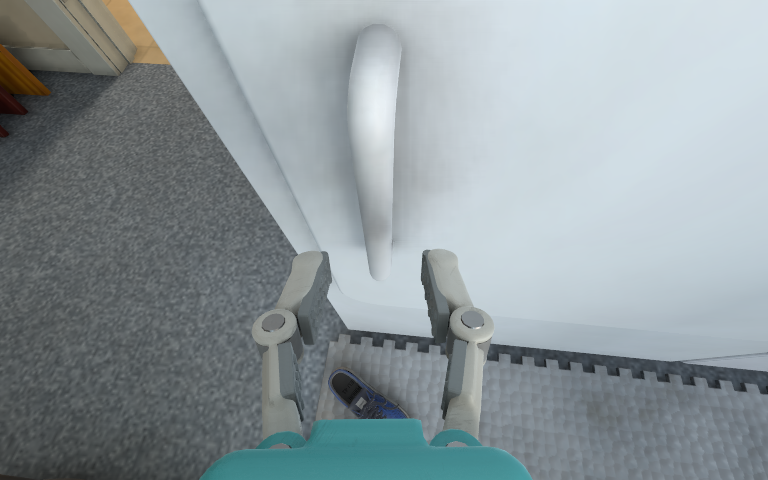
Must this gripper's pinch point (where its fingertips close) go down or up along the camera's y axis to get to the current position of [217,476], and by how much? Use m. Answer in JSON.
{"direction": "down", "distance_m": 0.022}

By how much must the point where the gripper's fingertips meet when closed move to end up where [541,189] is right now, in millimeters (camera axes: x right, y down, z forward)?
(80, -40, 32)

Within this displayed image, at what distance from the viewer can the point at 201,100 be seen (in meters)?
0.14

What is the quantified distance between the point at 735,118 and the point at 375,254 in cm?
14.5

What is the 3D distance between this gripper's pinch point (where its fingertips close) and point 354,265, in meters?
0.15

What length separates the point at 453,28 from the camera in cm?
8.9

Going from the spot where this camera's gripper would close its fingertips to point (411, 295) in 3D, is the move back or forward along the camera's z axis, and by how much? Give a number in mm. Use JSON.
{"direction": "forward", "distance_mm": 221}

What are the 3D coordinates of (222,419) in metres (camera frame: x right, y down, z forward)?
(-0.329, 0.366, 0.627)

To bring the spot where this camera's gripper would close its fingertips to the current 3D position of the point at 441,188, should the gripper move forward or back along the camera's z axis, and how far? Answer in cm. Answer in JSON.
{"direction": "forward", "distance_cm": 3.9}

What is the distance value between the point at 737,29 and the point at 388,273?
0.537 ft

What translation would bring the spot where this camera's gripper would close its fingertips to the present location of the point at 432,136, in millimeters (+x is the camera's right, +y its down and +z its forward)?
(23, -58, 7)

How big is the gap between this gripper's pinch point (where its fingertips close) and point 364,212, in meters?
0.03

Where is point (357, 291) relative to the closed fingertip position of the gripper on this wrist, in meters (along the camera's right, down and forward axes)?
(-0.027, 0.042, 0.228)

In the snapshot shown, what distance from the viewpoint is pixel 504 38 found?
0.294 feet

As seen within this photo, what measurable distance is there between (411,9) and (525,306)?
32.0cm

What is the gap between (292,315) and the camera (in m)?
0.09

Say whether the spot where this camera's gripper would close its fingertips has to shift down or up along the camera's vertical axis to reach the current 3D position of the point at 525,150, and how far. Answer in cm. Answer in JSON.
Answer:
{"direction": "up", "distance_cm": 5.3}

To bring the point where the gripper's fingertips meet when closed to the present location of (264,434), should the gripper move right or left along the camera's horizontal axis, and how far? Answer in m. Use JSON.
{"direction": "left", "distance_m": 0.024}

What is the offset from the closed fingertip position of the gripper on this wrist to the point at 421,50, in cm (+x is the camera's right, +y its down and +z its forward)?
(1.5, -7.4, -2.4)

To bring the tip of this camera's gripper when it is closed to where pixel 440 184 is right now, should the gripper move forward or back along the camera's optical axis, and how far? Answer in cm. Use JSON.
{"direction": "forward", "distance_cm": 3.6}
